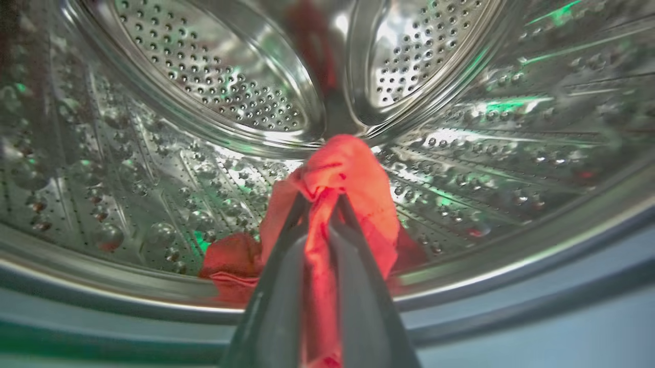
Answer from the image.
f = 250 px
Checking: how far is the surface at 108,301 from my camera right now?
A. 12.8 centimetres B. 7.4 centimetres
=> A.
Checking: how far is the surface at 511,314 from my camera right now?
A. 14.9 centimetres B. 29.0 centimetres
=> A.
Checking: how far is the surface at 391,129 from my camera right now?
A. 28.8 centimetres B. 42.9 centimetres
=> B.
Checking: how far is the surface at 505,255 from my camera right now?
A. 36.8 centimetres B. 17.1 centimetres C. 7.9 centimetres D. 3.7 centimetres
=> B.
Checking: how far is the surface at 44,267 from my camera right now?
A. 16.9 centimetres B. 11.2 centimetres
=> B.
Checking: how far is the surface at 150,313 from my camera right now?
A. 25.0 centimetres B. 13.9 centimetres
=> B.
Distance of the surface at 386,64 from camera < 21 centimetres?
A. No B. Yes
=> A.
